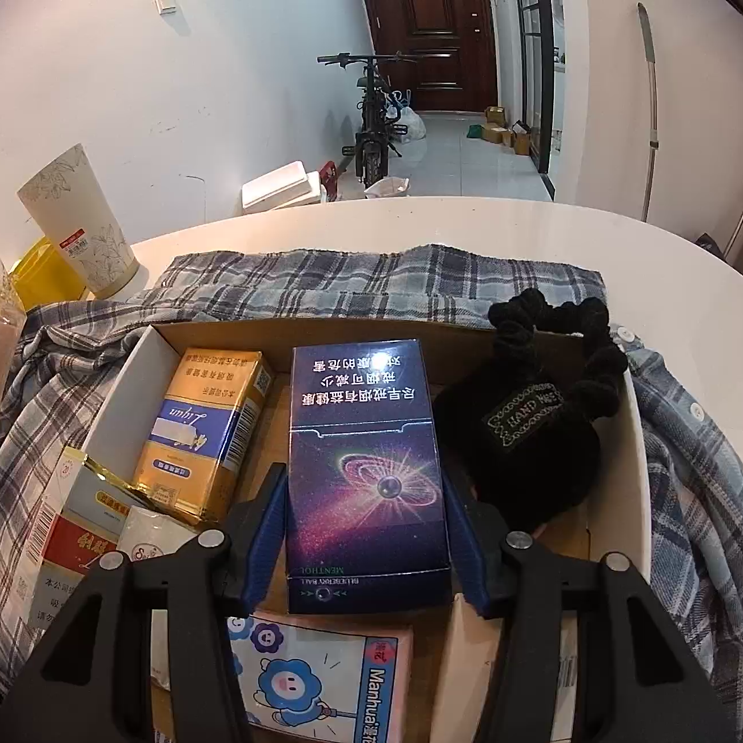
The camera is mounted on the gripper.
Viewed from the camera, which direction does the dark blue cigarette pack at column 366, row 456 move if it trades places with the gold pack at column 202, row 434: right or left? left
Turning the image 90 degrees clockwise, in which half would the gold pack at column 202, row 434 land, bottom or top? top
